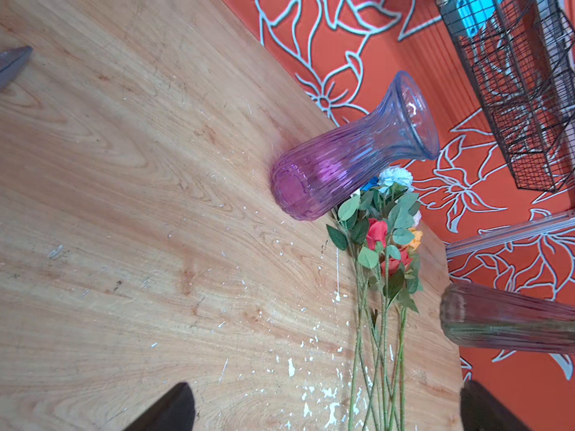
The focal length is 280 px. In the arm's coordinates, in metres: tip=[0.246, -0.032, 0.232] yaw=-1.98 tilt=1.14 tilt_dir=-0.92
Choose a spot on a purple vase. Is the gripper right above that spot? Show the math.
Purple vase: at (331, 165)
Going straight down, the gripper lands at: (126, 390)
Error right in the image ≈ 0.135 m
Error up in the image ≈ 0.239 m
Image right, in the arm's axes = (cos(yaw), sin(yaw)) = (cos(-1.98), sin(-1.98)) = (-0.398, -0.917)
Image up, in the arm's axes = (-sin(yaw), cos(yaw)) = (0.917, -0.398)
Move = error right × image right + error up × image up = 0.135 × (-0.398, -0.917) + 0.239 × (0.917, -0.398) = (0.165, -0.219) m
New position = tip + move = (0.246, -0.032) + (0.165, -0.219) = (0.411, -0.251) m
Distance to move = √(0.165² + (-0.219)²) = 0.274 m
Lined up (within 0.02 m)? 0.274 ≥ 0.02, so no
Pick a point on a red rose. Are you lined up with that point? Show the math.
Red rose: at (378, 227)
Going straight down, the gripper lands at: (126, 390)
Error right in the image ≈ 0.316 m
Error up in the image ≈ 0.243 m
Image right, in the arm's axes = (cos(yaw), sin(yaw)) = (cos(-1.98), sin(-1.98)) = (-0.398, -0.917)
Image up, in the arm's axes = (-sin(yaw), cos(yaw)) = (0.917, -0.398)
Move = error right × image right + error up × image up = 0.316 × (-0.398, -0.917) + 0.243 × (0.917, -0.398) = (0.097, -0.386) m
New position = tip + move = (0.246, -0.032) + (0.097, -0.386) = (0.343, -0.418) m
Distance to move = √(0.097² + (-0.386)²) = 0.398 m
Lined up (within 0.02 m)? 0.398 ≥ 0.02, so no
